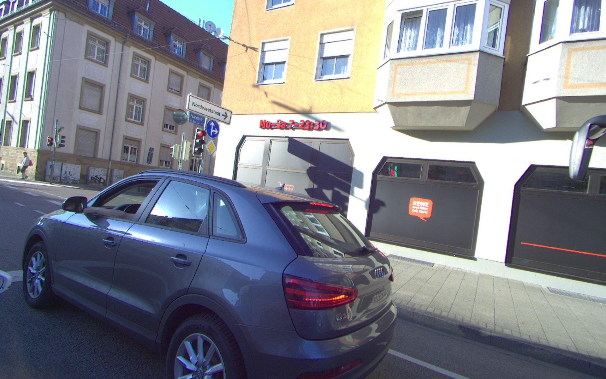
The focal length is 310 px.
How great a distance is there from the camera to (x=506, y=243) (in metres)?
7.77

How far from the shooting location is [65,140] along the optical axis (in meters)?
22.1

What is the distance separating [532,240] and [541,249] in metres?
0.25

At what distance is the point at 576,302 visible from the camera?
6.28 metres

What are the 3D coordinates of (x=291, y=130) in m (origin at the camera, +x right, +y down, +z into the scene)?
(-0.45, -2.28, 11.01)

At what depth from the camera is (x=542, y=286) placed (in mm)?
7299

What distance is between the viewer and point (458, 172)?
8962 mm

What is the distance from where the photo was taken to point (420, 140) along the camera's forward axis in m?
8.84

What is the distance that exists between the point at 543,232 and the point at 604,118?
19.6ft

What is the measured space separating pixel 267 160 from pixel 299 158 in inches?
53.9

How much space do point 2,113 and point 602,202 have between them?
1407 inches

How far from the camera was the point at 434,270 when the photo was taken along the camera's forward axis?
776 cm

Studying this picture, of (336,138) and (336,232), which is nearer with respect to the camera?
(336,232)

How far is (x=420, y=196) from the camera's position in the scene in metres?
8.86

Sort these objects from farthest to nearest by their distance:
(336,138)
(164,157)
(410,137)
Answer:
1. (164,157)
2. (336,138)
3. (410,137)

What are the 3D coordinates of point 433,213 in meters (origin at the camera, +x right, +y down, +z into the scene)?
(3.60, 0.42, 8.66)

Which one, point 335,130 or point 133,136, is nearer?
point 335,130

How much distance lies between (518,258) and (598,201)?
2.03 metres

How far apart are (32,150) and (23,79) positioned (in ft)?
19.4

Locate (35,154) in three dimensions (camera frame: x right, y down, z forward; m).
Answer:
(-18.25, -2.80, 21.11)

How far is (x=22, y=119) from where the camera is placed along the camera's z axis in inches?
896

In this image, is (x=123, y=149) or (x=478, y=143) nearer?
(x=478, y=143)

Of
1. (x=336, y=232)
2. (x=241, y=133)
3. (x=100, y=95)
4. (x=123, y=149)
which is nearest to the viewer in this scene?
(x=336, y=232)
